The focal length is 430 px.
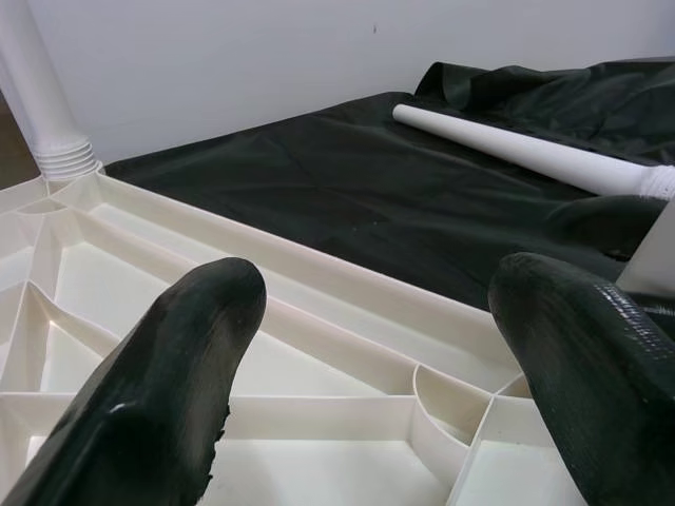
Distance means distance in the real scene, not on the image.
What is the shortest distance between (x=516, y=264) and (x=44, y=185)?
1.330 ft

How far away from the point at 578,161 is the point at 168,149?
1.563ft

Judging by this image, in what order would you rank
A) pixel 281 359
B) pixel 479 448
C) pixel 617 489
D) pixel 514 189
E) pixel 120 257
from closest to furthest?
1. pixel 617 489
2. pixel 479 448
3. pixel 281 359
4. pixel 120 257
5. pixel 514 189

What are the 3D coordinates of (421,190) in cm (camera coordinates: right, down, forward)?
(8.0, -6.8, 43.4)

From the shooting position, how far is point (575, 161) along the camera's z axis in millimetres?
429

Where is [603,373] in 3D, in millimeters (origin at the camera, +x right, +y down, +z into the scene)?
(39, 18, 63)

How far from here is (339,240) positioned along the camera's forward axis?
1.138ft

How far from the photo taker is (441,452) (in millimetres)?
173

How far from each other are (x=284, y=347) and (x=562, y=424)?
0.176m

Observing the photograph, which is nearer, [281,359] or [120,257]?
[281,359]

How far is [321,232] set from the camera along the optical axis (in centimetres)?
35.9

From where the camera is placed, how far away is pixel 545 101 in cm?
63.0

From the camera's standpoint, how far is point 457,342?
0.220 metres

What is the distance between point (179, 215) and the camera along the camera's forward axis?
31.7cm

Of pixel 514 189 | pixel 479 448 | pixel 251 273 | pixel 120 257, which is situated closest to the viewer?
pixel 251 273

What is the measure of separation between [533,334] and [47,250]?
0.339m

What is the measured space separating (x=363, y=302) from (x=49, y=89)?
30.8 centimetres

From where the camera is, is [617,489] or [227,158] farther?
[227,158]

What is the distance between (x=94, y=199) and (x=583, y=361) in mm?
394

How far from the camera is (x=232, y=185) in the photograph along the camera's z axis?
1.442ft

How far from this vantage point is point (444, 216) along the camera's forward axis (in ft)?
1.266

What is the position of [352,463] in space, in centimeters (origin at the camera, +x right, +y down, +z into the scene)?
(0.4, 8.5, 17.4)

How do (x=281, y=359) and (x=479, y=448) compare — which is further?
(x=281, y=359)
